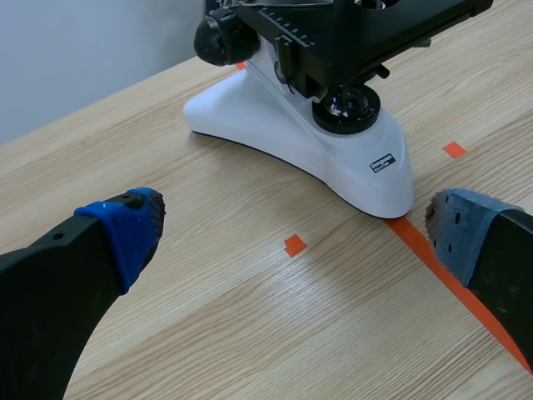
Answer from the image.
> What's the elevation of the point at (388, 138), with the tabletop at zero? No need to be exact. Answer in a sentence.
Measured up from the tabletop, the point at (388, 138) is at 64 mm.
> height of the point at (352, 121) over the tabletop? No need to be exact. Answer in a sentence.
Relative to the tabletop, the height of the point at (352, 121) is 85 mm.
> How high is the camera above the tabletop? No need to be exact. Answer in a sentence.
The lens's height over the tabletop is 302 mm.
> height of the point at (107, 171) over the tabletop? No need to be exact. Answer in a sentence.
Measured up from the tabletop, the point at (107, 171) is at 0 mm.
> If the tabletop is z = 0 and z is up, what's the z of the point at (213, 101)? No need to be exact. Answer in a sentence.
The point at (213, 101) is 55 mm above the tabletop.
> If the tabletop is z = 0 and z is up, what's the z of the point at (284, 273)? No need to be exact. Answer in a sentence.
The point at (284, 273) is 0 mm above the tabletop.
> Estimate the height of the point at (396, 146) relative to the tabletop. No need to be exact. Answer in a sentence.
Measured up from the tabletop, the point at (396, 146) is at 59 mm.
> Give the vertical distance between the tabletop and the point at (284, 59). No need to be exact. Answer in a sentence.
Relative to the tabletop, the height of the point at (284, 59) is 174 mm.
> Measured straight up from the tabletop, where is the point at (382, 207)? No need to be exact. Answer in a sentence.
Relative to the tabletop, the height of the point at (382, 207) is 27 mm.
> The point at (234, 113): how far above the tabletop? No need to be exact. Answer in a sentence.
The point at (234, 113) is 53 mm above the tabletop.
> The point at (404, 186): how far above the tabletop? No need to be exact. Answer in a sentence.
Measured up from the tabletop, the point at (404, 186) is at 37 mm.
